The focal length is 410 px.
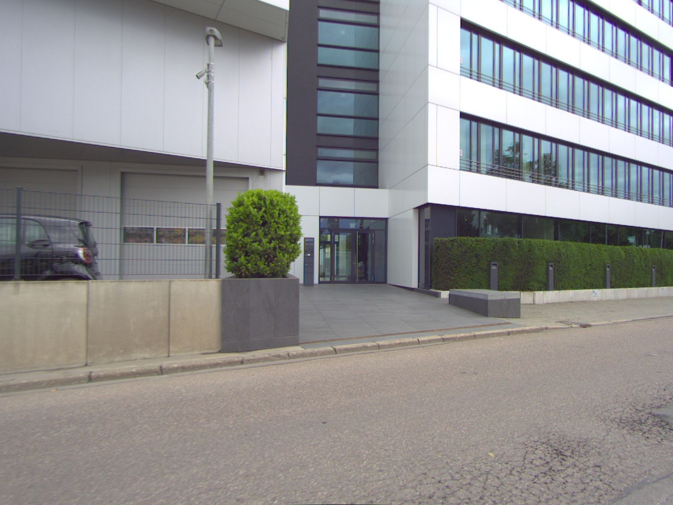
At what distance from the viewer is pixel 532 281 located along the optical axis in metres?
15.1

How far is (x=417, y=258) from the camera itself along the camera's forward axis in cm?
1664

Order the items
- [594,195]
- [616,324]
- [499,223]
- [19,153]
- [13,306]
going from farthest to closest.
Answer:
[499,223] → [594,195] → [19,153] → [616,324] → [13,306]

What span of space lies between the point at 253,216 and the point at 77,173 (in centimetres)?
950

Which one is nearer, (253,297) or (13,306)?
(13,306)

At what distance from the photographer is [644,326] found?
9846 mm

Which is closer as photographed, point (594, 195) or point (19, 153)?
point (19, 153)

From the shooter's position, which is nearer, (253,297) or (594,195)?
(253,297)

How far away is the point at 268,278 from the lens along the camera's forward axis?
6602 mm

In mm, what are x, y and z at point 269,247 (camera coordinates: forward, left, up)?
(6856, 1098, 79)

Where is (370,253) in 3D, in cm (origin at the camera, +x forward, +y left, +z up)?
(2030, -170, -4)

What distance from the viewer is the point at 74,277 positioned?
210 inches

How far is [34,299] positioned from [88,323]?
0.65 meters

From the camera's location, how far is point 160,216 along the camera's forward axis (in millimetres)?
13710

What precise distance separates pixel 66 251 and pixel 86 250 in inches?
15.7

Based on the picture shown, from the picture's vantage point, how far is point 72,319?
211 inches

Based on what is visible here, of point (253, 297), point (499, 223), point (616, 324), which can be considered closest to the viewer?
point (253, 297)

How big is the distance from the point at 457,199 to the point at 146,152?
36.7ft

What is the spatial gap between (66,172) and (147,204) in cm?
261

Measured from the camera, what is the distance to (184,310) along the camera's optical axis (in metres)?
6.02

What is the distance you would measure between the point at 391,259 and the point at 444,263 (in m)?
5.67

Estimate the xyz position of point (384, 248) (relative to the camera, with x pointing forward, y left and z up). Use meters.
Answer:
(20.28, -2.35, 0.19)

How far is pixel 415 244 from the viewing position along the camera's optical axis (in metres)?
16.7
